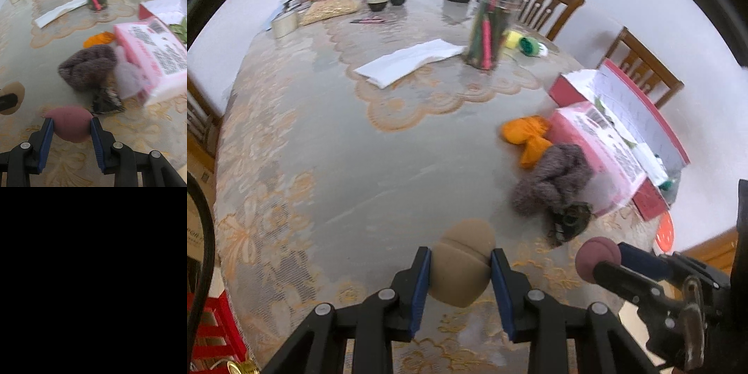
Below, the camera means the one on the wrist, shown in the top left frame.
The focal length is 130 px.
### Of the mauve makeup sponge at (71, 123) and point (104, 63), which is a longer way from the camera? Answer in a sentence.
Out of the mauve makeup sponge at (71, 123) and point (104, 63), the one further from the camera is point (104, 63).

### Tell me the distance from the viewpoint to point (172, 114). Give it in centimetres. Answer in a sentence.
The z-distance from the camera to point (172, 114) is 17.6 cm.

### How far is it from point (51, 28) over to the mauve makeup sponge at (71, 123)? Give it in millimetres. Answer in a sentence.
The segment joining point (51, 28) and the mauve makeup sponge at (71, 123) has a length of 292 mm.

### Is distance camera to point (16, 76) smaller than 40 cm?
Yes.

